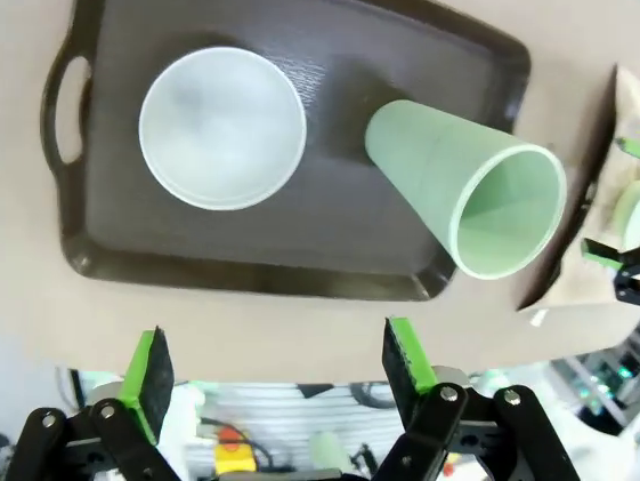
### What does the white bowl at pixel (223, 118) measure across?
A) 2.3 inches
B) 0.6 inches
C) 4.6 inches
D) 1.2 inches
C

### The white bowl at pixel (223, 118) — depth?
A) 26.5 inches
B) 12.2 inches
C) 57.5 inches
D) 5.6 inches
B

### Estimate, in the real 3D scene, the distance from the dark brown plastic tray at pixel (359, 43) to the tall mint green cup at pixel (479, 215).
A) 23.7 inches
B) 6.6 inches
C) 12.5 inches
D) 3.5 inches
B

